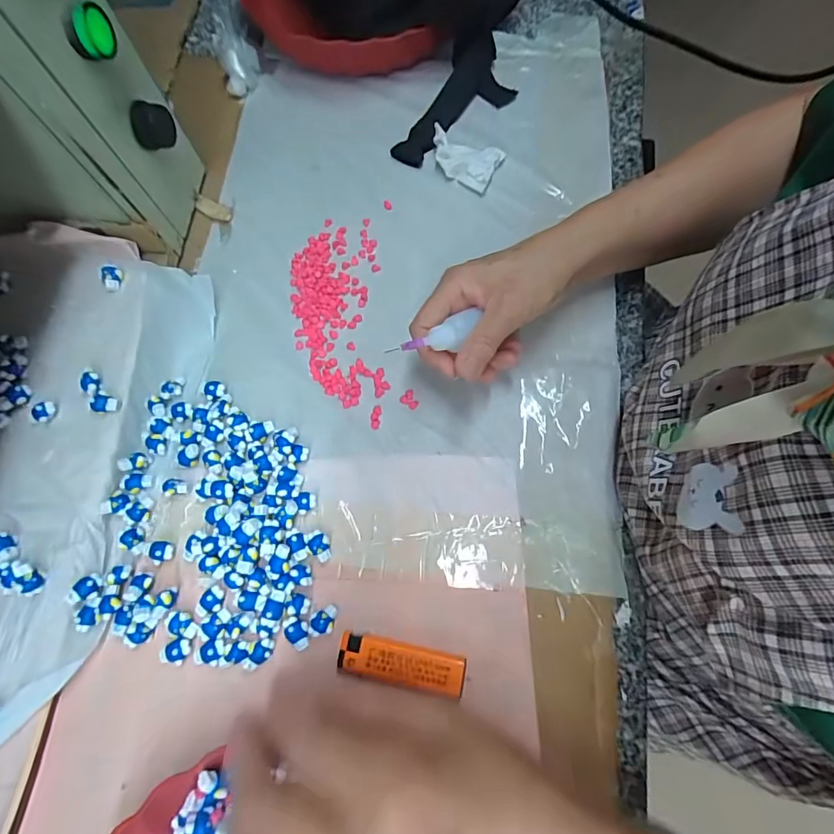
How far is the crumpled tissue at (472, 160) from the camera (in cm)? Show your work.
Endpoints: (434, 125), (504, 160)
True size ≈ 7.0 cm
Size in pixels = sqrt((504 - 434)^2 + (160 - 125)^2) = 78 px
Focal length ≈ 450 px
Depth = focal length * true size / size in pixels = 450 * 7.0 / 78 = 40.4 cm
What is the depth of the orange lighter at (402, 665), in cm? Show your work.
Endpoints: (339, 649), (465, 678)
True size ≈ 8.2 cm
Size in pixels = sqrt((465 - 339)^2 + (678 - 649)^2) = 129 px
Depth = focal length * true size / size in pixels = 450 * 8.2 / 129 = 28.6 cm
